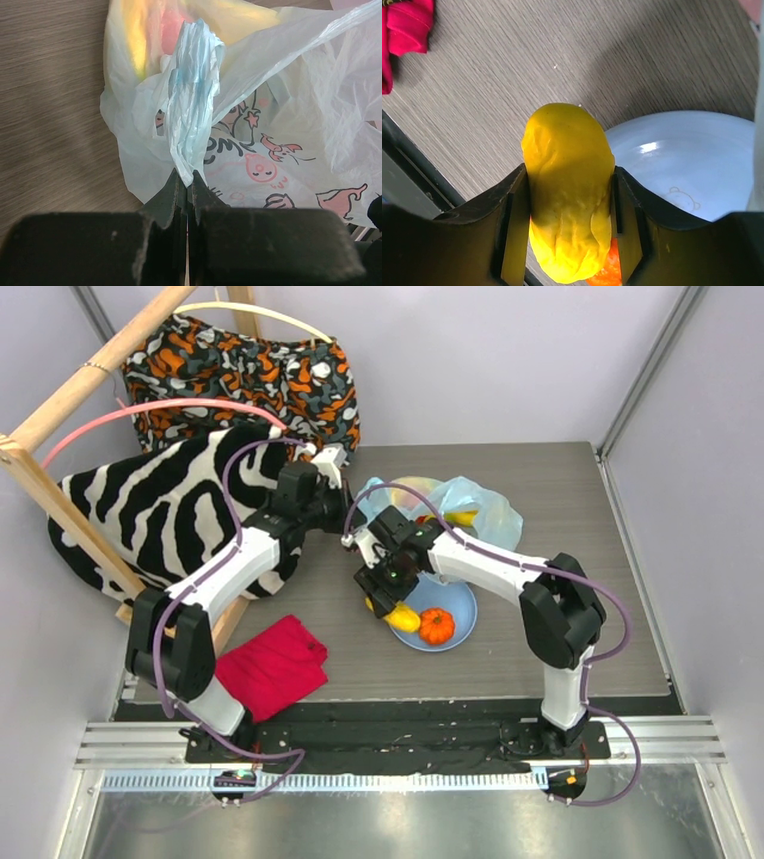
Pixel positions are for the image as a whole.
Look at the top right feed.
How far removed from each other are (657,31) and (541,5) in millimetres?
80

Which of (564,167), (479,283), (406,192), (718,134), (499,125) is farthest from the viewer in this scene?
(406,192)

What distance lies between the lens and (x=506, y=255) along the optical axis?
0.267ft

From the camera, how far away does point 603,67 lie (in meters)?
0.183

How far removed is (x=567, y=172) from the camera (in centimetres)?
12.1

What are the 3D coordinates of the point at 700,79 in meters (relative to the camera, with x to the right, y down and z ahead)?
(0.087, -0.043, 0.169)

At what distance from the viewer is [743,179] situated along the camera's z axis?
0.613 ft

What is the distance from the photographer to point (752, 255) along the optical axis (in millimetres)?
33

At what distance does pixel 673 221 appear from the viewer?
6.7 cm

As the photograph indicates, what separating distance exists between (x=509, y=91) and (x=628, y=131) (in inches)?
3.97

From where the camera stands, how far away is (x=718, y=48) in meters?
0.158

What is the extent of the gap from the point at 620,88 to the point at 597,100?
1.9 centimetres

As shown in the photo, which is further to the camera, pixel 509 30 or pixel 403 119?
pixel 403 119

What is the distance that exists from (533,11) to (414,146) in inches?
7.62

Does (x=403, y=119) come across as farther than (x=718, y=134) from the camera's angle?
Yes

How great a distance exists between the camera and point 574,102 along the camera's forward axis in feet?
0.659

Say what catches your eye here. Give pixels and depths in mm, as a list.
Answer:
- round light-blue plate (686, 158): 192 mm

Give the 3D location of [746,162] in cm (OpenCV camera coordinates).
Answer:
(12.4, 1.4, 17.9)
